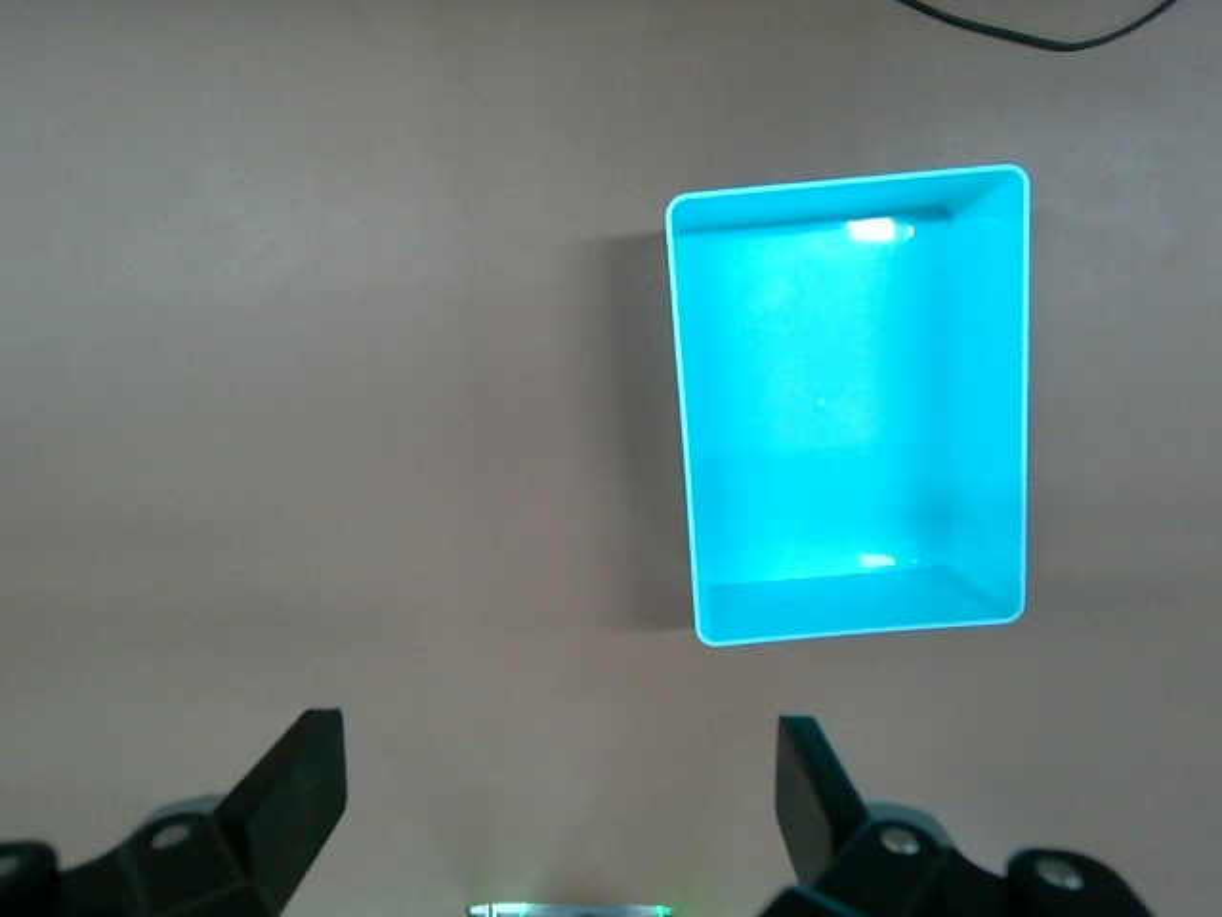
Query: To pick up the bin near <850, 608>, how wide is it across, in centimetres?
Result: 25
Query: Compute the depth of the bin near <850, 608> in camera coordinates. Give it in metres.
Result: 0.56
